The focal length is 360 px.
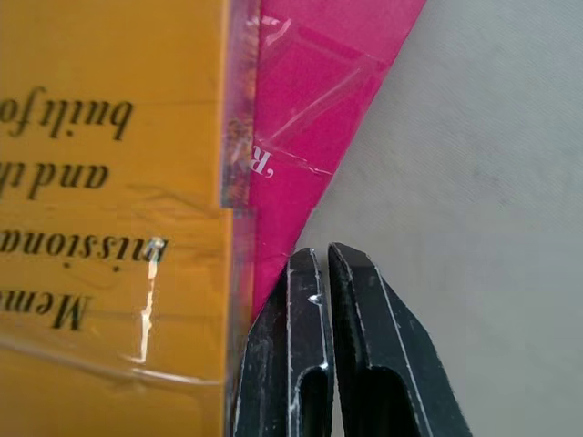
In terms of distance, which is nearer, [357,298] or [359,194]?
[357,298]

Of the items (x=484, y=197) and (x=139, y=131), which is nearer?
(x=139, y=131)

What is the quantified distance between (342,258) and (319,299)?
0.015 meters

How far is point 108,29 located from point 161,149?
24 millimetres

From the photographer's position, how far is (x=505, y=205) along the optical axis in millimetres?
103

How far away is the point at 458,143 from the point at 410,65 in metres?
0.027

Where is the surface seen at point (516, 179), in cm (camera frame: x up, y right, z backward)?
(1.1, 6.6, -10.3)

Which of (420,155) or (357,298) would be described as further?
(420,155)

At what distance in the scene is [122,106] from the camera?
0.200ft

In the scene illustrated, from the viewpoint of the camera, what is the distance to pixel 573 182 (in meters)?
0.102

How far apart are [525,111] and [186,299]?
0.106m

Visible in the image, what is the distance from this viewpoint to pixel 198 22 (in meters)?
0.061

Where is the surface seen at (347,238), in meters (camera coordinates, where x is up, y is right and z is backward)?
(-0.006, 0.016, -0.099)

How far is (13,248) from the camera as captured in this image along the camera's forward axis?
64mm

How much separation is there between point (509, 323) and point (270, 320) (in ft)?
0.253

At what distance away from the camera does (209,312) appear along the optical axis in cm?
6.1

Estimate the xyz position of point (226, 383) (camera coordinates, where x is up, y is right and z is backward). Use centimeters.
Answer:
(-2.9, -1.1, -6.3)

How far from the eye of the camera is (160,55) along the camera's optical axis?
61 mm

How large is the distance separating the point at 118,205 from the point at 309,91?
55 millimetres

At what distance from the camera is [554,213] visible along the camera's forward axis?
103mm

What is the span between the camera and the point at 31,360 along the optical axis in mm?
60
